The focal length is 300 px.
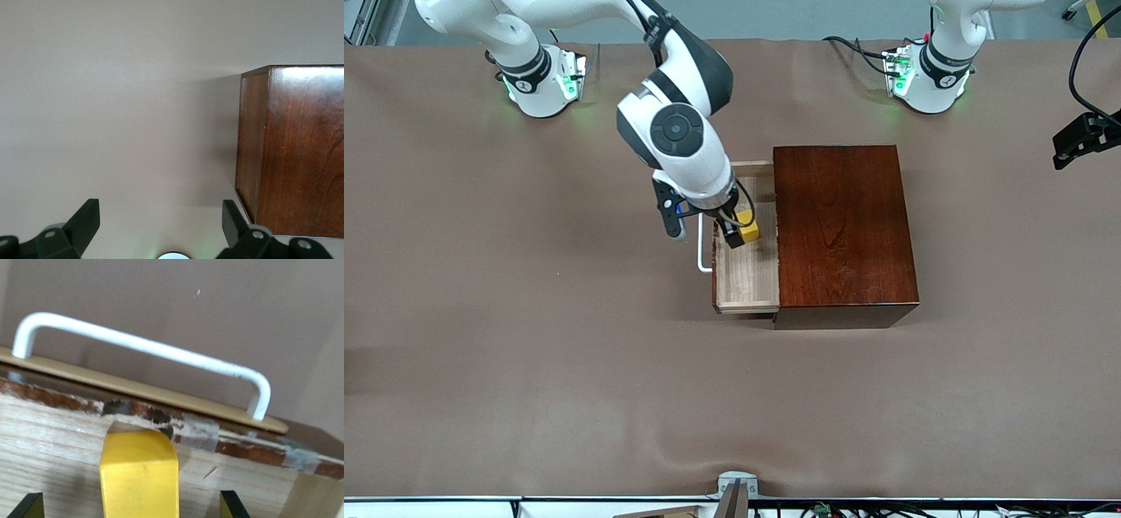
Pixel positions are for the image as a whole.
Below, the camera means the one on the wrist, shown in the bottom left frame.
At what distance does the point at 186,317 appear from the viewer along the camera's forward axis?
1.068ft

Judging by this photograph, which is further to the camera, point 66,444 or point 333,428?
point 333,428

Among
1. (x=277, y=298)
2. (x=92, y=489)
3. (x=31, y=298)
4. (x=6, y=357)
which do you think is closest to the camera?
(x=6, y=357)

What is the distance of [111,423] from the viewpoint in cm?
22.4

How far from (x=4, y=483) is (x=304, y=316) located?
340mm

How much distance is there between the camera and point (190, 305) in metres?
0.322

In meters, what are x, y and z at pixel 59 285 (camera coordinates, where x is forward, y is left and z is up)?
(0.300, 0.117, 0.107)

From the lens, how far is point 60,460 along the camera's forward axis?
22.7 centimetres

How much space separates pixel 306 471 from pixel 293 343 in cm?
20.7

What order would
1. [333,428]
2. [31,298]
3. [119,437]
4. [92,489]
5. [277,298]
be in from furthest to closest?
[333,428] > [277,298] > [31,298] > [92,489] > [119,437]

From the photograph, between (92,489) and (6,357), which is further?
(92,489)

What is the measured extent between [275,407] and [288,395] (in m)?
0.022

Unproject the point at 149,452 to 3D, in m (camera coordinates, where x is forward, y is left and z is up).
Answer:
(0.192, 0.015, -0.041)

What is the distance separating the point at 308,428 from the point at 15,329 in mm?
299

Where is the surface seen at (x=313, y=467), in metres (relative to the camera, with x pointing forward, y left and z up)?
(0.177, -0.081, -0.045)

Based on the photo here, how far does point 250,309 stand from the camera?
0.331 meters

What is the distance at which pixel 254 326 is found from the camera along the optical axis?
0.337 metres

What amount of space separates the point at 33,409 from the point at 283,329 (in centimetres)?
27.3

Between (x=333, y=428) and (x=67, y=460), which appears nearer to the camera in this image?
(x=67, y=460)

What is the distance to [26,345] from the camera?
0.174m

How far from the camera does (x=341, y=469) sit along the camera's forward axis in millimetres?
180

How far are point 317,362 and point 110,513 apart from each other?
29.3 cm

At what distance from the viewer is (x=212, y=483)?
25.0cm
